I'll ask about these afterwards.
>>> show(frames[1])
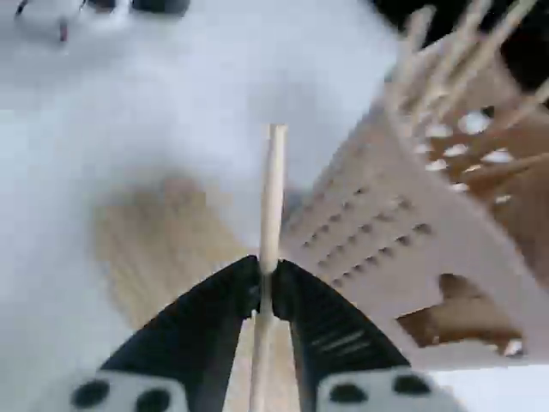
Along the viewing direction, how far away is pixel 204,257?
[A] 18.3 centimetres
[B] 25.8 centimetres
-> [B]
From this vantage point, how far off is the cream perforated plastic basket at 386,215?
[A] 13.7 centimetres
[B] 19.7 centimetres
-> [B]
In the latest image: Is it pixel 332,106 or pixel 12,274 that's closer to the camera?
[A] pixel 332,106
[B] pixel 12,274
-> [B]
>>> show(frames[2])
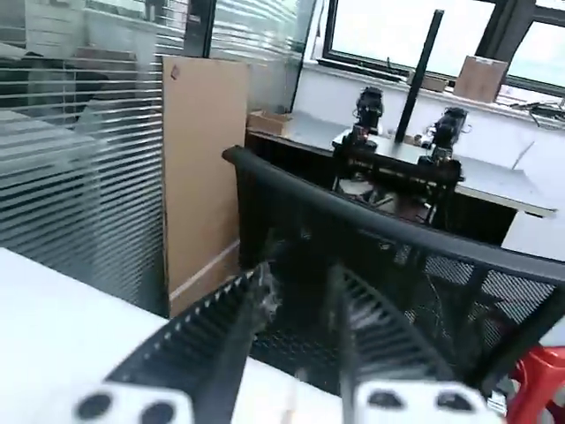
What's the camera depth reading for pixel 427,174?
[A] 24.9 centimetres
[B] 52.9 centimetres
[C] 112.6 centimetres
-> [C]
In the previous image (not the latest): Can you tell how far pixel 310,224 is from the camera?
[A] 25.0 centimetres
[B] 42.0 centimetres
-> [A]
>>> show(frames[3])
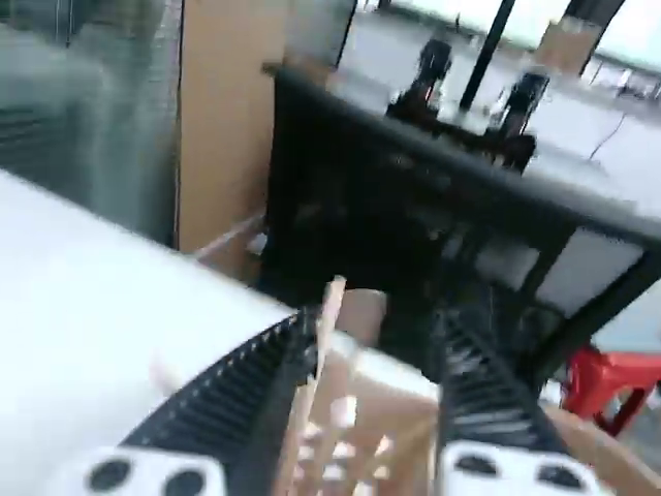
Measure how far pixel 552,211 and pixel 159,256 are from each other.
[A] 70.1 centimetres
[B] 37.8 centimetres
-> [B]
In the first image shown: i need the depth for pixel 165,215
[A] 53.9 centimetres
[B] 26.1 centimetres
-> [B]
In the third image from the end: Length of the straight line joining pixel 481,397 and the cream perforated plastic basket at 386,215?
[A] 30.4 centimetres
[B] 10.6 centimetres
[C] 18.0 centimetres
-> [C]
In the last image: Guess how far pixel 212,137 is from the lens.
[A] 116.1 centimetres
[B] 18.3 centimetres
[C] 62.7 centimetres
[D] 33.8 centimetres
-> [A]
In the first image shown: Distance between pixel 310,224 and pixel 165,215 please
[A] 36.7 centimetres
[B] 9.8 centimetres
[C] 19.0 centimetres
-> [B]
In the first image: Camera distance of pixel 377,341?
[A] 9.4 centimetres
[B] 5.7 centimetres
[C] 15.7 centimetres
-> [A]
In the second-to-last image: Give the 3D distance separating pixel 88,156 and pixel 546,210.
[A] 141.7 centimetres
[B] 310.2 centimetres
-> [A]
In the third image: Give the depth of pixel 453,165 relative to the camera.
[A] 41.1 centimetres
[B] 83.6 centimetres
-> [A]
